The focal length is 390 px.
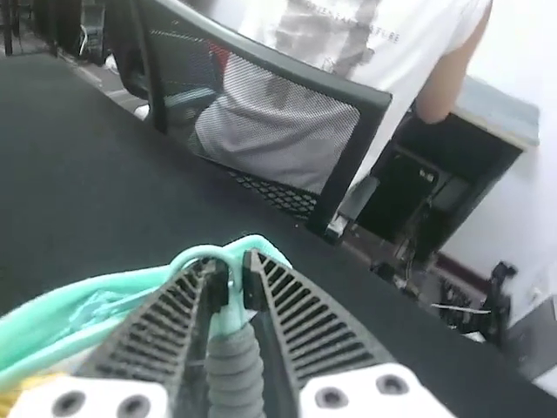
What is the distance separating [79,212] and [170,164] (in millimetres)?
133

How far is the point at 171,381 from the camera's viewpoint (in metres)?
0.08

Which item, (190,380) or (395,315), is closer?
(190,380)

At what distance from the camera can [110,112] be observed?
21.89 inches

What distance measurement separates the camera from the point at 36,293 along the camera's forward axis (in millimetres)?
334

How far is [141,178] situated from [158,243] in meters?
0.11

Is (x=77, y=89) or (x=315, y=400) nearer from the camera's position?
(x=315, y=400)

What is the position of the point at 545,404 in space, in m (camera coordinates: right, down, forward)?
(0.265, 0.199, 0.398)

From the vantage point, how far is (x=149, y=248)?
40.1 centimetres

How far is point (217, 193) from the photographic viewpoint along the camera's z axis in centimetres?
49.4

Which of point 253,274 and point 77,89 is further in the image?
point 77,89

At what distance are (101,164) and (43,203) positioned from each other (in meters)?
0.09

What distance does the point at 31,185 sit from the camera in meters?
0.42

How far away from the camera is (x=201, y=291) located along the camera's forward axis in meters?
0.10

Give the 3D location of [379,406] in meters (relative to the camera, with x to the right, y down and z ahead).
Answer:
(0.017, 0.035, 0.070)

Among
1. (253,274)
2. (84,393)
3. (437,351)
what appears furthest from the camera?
(437,351)

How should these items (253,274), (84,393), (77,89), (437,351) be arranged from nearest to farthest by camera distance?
(84,393)
(253,274)
(437,351)
(77,89)

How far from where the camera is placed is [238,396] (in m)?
0.13

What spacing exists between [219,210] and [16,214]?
20.4cm

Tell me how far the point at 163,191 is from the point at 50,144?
0.15 meters

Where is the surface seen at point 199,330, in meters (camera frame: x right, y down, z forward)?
(-0.021, 0.030, 0.096)

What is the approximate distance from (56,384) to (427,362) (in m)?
0.40

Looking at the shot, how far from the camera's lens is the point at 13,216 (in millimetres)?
383
